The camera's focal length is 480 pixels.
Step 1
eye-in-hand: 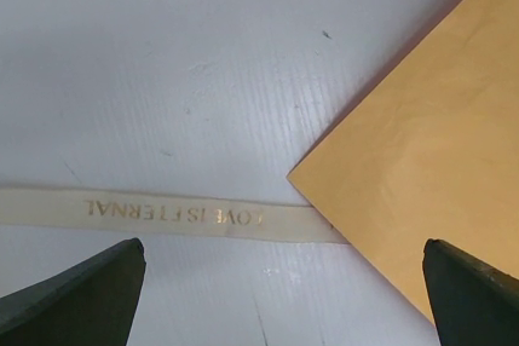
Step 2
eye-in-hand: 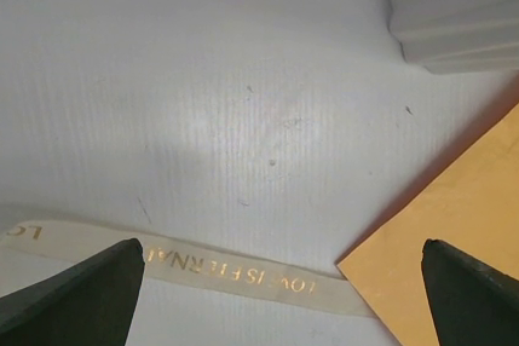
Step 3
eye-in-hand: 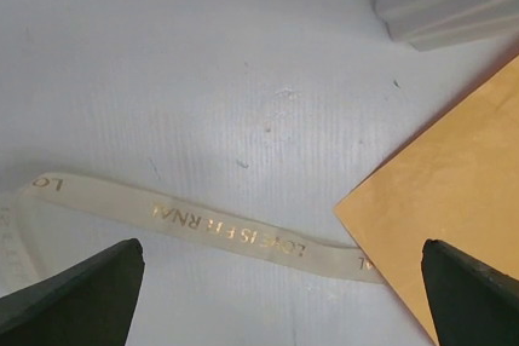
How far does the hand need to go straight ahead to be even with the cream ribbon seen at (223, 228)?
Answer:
4.1 in.
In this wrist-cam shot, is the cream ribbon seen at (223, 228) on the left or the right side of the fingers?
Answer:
Left.
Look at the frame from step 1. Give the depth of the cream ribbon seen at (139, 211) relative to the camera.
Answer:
11.9 in.
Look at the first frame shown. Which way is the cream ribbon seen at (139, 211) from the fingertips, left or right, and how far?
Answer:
Left 3.6 in.
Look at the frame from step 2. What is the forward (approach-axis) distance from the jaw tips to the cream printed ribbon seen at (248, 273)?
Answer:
2.6 in.
